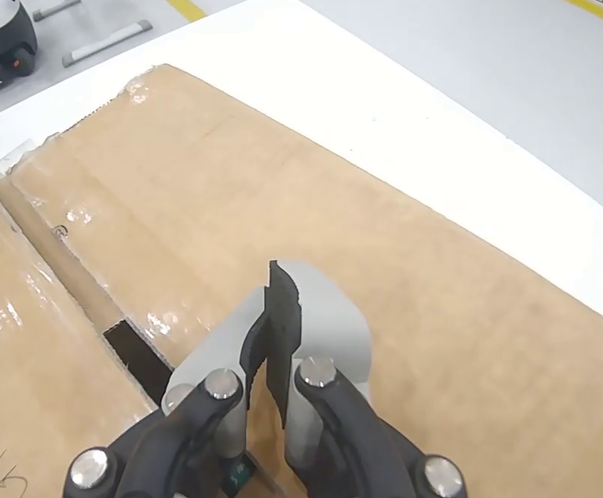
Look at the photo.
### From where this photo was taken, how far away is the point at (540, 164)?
I'd estimate 37.3 centimetres.

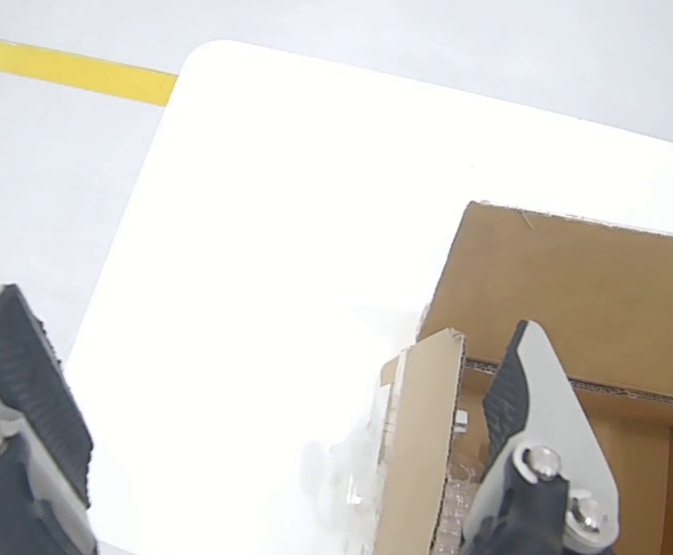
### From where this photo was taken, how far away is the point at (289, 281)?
I'd estimate 52.2 centimetres.

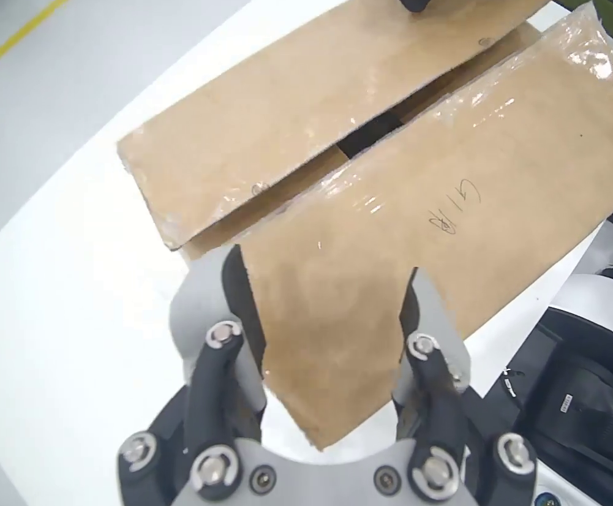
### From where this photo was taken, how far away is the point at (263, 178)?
I'd estimate 17.8 centimetres.

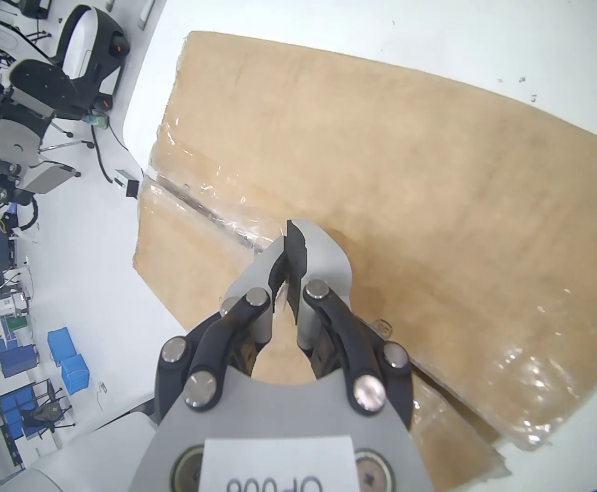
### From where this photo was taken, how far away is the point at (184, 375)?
I'd estimate 6.5 centimetres.

